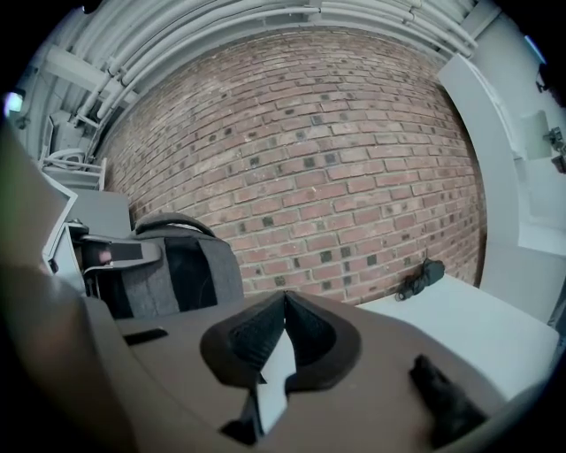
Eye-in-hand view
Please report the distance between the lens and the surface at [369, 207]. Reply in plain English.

Along the camera's viewing axis, the surface at [369, 207] is 454mm out.

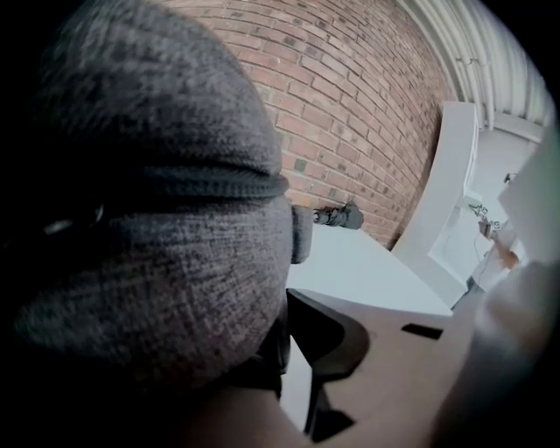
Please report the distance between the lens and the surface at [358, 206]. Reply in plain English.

Along the camera's viewing axis, the surface at [358, 206] is 598mm out.

